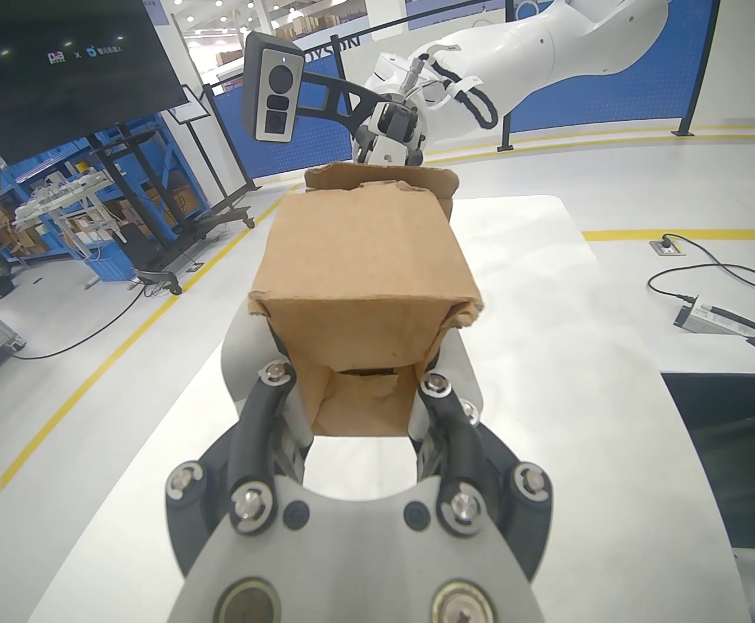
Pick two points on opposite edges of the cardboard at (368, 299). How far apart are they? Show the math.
Actual size ≈ 6.7 cm
Edge pixels: (249, 299), (481, 299)
Size in the image = 481 - 249 = 232 px
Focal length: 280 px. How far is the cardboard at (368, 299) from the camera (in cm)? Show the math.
Distance = focal length × actual size / size in the image = 280 × 6.7 / 232 = 8.1 cm
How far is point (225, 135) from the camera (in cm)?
315.6
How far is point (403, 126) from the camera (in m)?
0.20
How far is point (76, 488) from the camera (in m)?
1.00
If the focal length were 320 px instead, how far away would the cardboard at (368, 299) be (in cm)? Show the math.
Distance = focal length × actual size / size in the image = 320 × 6.7 / 232 = 9.2 cm
